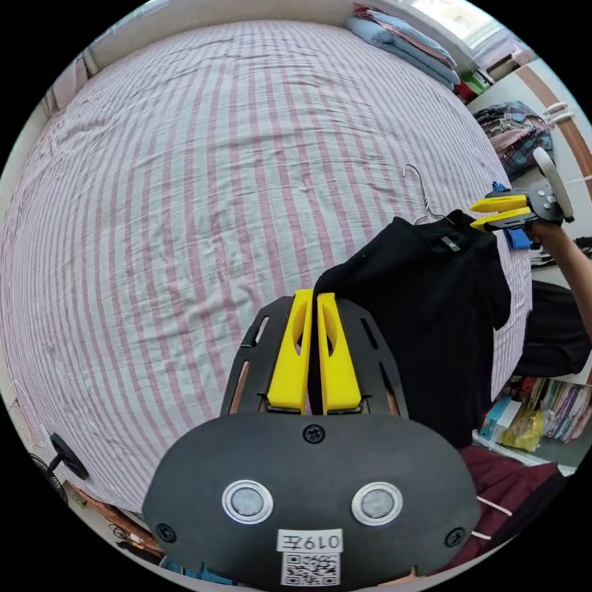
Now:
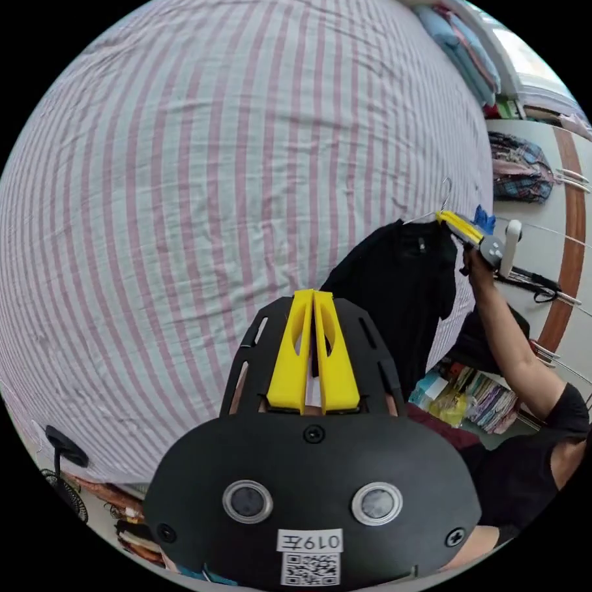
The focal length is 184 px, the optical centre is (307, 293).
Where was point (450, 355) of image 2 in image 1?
[518, 371]
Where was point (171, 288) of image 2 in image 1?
[135, 308]
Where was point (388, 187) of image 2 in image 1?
[357, 173]
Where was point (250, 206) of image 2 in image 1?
[198, 224]
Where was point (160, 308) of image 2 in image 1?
[128, 327]
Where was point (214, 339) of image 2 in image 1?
[174, 364]
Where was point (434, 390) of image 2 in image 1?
[507, 417]
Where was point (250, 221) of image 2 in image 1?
[200, 238]
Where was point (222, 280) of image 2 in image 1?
[175, 298]
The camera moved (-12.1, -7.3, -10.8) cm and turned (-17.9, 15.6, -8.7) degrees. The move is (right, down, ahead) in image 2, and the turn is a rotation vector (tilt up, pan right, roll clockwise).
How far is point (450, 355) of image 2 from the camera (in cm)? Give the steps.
Same point in image 1: (518, 371)
Lens distortion: too large to triangulate
Depth ≈ 169.0 cm
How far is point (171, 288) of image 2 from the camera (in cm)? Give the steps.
Same point in image 1: (135, 308)
Lens distortion: too large to triangulate
Depth ≈ 24.1 cm
